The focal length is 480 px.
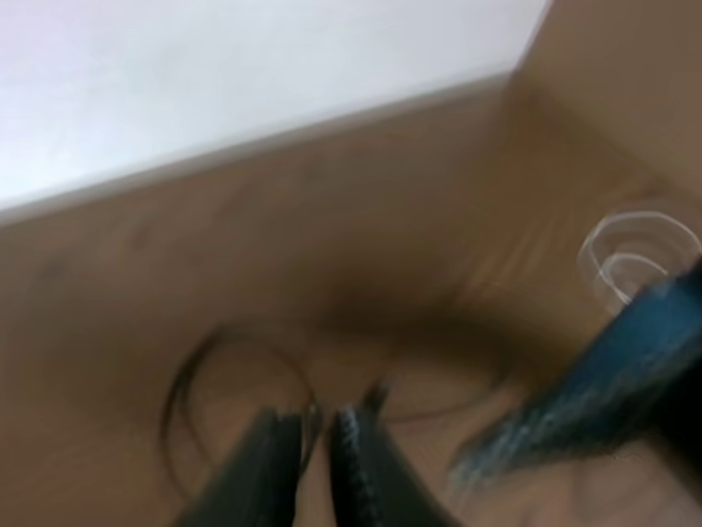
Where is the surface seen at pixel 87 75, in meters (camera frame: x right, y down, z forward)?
(-0.259, -0.184, 0.445)

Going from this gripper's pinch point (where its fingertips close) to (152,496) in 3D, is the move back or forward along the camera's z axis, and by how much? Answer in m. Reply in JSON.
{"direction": "forward", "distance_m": 0.274}

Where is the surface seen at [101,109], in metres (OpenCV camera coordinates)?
(-0.262, -0.162, 0.479)

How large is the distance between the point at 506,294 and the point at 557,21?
545 millimetres

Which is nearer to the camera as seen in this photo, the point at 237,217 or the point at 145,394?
the point at 145,394

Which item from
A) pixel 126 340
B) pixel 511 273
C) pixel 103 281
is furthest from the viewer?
pixel 511 273

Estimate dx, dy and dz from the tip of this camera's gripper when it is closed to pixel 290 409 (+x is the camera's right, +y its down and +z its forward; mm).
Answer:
(-50, 104, 351)

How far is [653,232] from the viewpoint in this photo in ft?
2.56

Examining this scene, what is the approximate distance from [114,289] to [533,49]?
831 millimetres

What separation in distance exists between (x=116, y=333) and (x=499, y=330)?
1.386 feet

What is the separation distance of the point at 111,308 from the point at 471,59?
713 millimetres

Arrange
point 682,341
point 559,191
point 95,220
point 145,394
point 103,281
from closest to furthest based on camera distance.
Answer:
point 682,341
point 145,394
point 103,281
point 95,220
point 559,191

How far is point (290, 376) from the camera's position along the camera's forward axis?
46.7 centimetres

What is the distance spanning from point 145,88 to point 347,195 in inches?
11.38

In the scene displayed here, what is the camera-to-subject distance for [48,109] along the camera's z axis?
0.44 m

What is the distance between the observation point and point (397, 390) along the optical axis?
0.49m

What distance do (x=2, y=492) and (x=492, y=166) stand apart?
74.9cm

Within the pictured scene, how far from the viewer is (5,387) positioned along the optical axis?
0.39 meters

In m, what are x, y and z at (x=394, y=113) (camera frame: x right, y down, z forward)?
(0.072, -0.254, 0.812)

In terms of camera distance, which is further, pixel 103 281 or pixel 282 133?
pixel 282 133

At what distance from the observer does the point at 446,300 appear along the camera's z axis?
58.1 cm

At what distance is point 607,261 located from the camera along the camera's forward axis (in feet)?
2.31

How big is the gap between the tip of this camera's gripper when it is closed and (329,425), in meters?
0.37

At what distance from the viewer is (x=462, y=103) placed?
0.91 metres

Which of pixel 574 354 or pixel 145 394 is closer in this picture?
pixel 145 394

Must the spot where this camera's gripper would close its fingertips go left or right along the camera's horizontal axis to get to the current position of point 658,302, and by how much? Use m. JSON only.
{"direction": "right", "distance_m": 0.102}

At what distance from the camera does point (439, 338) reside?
0.54m
